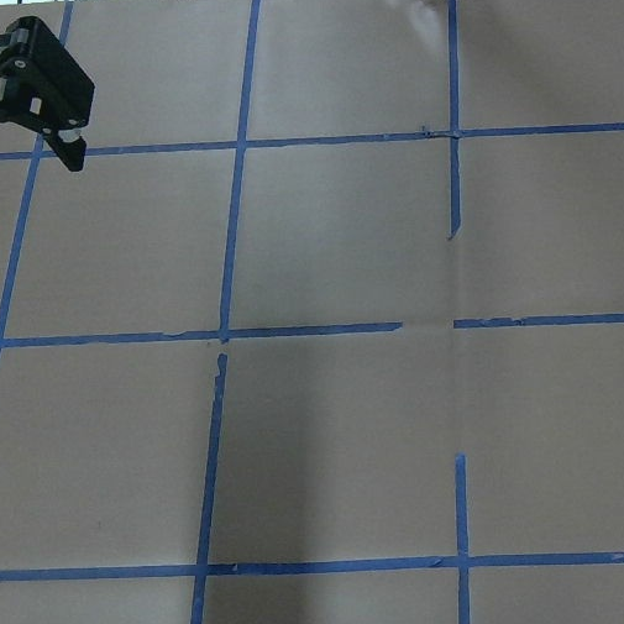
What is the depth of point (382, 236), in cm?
93.5
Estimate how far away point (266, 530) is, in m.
0.81
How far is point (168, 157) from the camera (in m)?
0.99
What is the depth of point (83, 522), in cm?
82.0
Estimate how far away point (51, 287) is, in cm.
93.2
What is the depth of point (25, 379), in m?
0.88
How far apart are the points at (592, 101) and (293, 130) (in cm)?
34.5
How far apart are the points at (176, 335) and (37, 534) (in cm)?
23.1
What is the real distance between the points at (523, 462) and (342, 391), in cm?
19.2
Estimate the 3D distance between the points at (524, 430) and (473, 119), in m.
0.38
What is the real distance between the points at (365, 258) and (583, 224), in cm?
23.7
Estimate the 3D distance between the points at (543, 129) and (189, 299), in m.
0.43
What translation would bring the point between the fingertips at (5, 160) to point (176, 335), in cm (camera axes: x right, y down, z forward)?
-0.7, 10.7, 36.6
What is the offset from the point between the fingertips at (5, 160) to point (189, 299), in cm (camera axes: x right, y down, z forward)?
0.4, 6.9, 38.0
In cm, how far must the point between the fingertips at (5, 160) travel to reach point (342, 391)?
40.7
